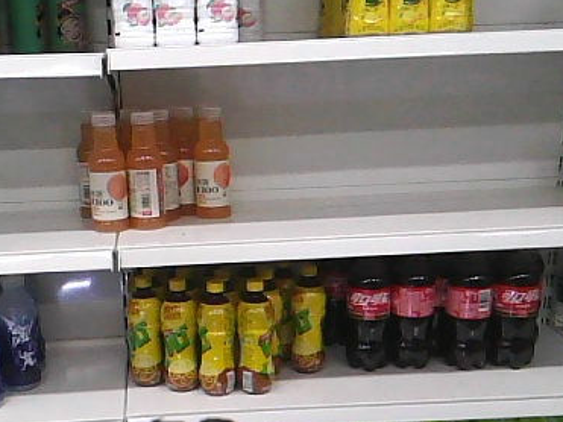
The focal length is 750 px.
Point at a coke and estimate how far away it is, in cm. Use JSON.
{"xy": [369, 287], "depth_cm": 114.4}
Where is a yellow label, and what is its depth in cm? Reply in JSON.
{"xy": [308, 302], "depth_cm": 115.0}
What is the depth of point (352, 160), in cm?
130.2
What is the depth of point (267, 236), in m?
1.04
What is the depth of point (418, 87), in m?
1.27
